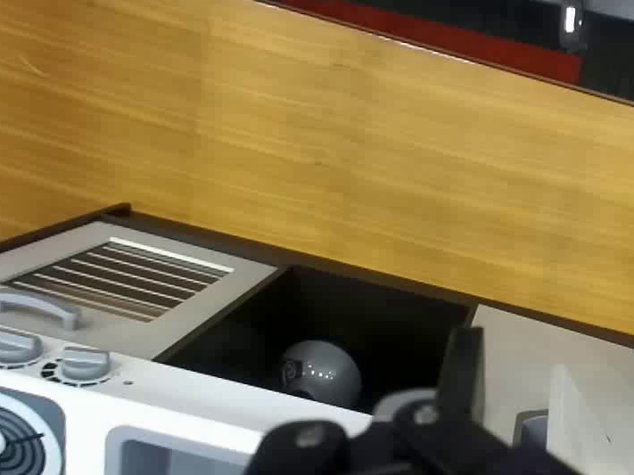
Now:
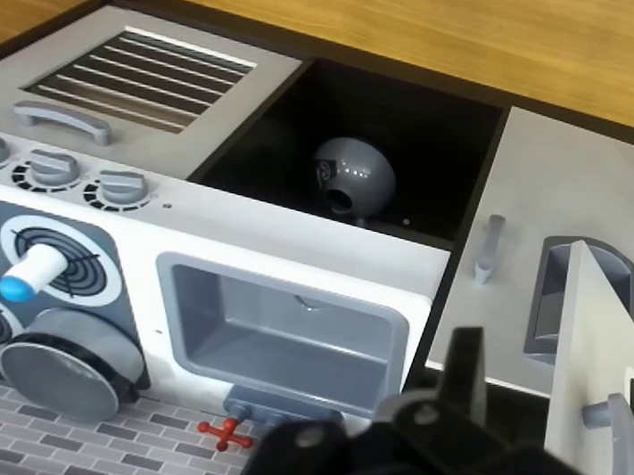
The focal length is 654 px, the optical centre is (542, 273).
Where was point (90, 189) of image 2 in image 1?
[49, 367]
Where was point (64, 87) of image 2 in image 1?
[40, 284]
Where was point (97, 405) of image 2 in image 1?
out of view
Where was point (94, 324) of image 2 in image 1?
out of view
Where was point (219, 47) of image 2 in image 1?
[199, 255]
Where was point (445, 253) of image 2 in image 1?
hidden
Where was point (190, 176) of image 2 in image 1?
[155, 358]
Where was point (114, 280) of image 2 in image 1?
[53, 464]
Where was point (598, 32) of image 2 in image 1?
[557, 239]
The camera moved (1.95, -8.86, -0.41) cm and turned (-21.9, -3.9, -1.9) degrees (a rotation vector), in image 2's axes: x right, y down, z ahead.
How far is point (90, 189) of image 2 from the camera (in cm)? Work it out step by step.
Same point in image 1: (49, 367)
Lens distortion: small
Without the rotation = (49, 367) rotated by (21.9, 3.9, 1.9) degrees = (107, 99)
Shift in y = 99 - 189 = -90 px
Pixels from centre = 99 - 273 = -174 px
Depth = (focal length * move down - pixels from centre * move ahead) / shift = (654 * (-8.86) - (-174) * (-0.41)) / (-90) = (-5794.44 - 71.34) / (-90) = -5865.78 / (-90) = 65.2 cm
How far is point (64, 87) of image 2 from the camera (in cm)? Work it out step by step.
Same point in image 1: (40, 284)
Lens distortion: small
Without the rotation = (40, 284) rotated by (21.9, 3.9, 1.9) degrees = (79, 12)
Shift in y = 12 - 87 = -75 px
Pixels from centre = 12 - 273 = -261 px
Depth = (focal length * move down - pixels from centre * move ahead) / shift = (654 * (-8.86) - (-261) * (-0.41)) / (-75) = (-5794.44 - 107.01) / (-75) = -5901.45 / (-75) = 78.7 cm
